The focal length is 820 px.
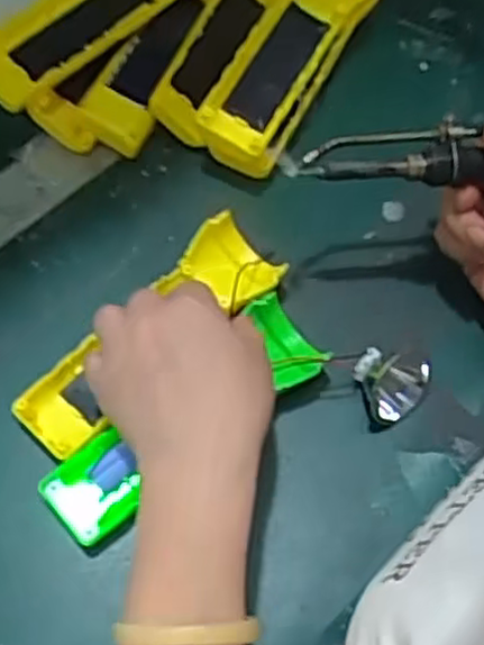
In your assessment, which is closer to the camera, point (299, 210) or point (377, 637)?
point (377, 637)

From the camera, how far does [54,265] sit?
494 millimetres

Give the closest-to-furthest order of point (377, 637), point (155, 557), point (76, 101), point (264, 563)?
point (377, 637) → point (155, 557) → point (264, 563) → point (76, 101)

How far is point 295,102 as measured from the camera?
1.672 feet

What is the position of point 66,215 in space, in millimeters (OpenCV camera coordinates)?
(-105, -63, 508)

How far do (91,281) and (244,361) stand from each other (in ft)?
0.530

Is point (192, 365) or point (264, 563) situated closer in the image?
point (192, 365)

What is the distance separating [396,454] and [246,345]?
0.122m

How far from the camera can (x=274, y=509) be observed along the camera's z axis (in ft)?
1.396

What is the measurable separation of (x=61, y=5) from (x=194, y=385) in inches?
10.98

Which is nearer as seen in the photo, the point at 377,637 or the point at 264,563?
the point at 377,637

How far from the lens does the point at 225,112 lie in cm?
51.2

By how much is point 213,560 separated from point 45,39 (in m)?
0.340

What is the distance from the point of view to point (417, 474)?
434 millimetres

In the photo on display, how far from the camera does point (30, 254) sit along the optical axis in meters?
0.498

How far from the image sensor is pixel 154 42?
0.536 metres

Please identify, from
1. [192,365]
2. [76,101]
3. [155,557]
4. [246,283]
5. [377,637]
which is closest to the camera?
[377,637]

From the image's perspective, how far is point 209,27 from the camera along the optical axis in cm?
53.2

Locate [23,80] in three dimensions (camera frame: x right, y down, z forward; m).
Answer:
(-0.126, -0.138, 0.502)

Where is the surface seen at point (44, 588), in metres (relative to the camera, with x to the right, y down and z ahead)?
(-0.102, 0.137, 0.415)

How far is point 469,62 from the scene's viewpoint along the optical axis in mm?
565

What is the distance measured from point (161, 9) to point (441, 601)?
1.345 ft

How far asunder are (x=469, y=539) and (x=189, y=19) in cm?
38.9
